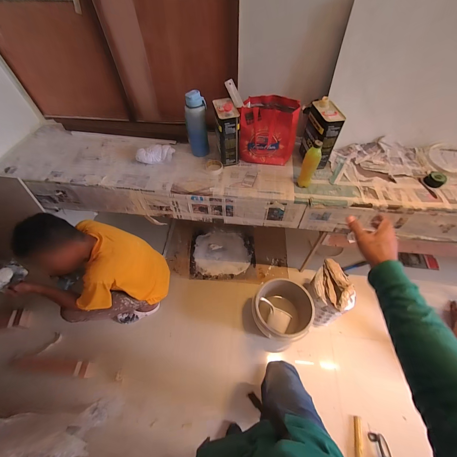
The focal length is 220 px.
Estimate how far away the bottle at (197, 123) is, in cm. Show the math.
Opposite edges: (194, 89), (198, 157)
True span ≈ 32.6 cm
Span in the image = √((198 − 194)² + (157 − 89)²) = 68 px
Depth = focal length × true span / span in the image = 220 × 32.6 / 68 = 105.5 cm
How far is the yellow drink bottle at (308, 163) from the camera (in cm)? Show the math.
Opposite edges: (320, 140), (299, 187)
True span ≈ 21.9 cm
Span in the image = √((320 − 299)² + (187 − 140)²) = 51 px
Depth = focal length × true span / span in the image = 220 × 21.9 / 51 = 94.5 cm
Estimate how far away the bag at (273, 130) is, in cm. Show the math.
Opposite edges: (269, 95), (270, 165)
True span ≈ 33.5 cm
Span in the image = √((270 − 269)² + (165 − 95)²) = 70 px
Depth = focal length × true span / span in the image = 220 × 33.5 / 70 = 105.3 cm
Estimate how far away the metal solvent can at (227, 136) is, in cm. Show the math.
Opposite edges: (225, 98), (232, 165)
True span ≈ 31.8 cm
Span in the image = √((232 − 225)² + (165 − 98)²) = 67 px
Depth = focal length × true span / span in the image = 220 × 31.8 / 67 = 104.4 cm
